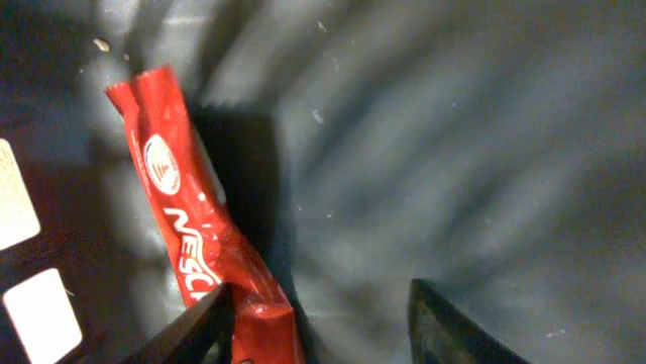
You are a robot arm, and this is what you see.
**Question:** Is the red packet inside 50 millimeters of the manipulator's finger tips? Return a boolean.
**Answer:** true

